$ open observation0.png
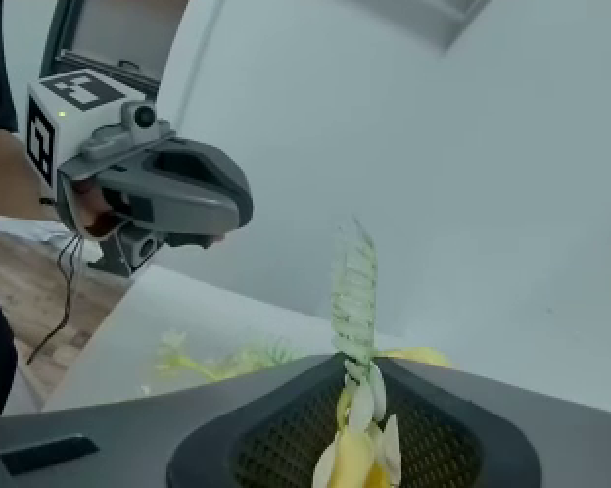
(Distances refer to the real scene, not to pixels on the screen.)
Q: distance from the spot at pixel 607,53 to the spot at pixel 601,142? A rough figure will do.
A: 17 cm
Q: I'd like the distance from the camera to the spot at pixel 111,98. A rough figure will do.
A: 21 cm
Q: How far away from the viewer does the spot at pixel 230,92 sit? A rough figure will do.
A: 108 cm
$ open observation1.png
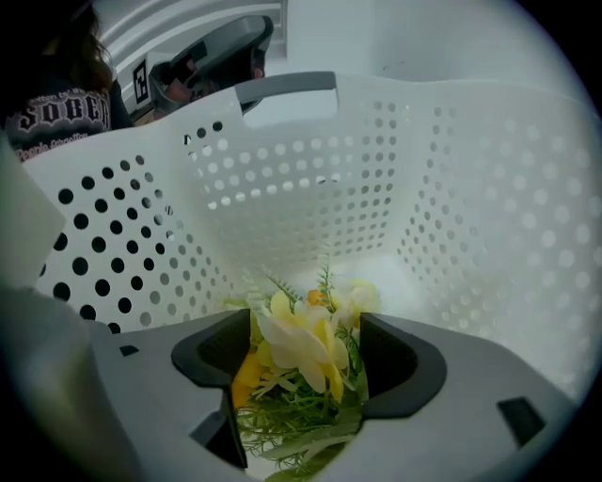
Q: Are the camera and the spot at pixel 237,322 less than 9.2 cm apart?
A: yes
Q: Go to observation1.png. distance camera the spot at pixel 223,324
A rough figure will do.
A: 6 cm
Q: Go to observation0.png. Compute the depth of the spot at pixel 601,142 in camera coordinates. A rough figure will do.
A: 27 cm
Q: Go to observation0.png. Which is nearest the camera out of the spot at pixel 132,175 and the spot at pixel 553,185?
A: the spot at pixel 132,175
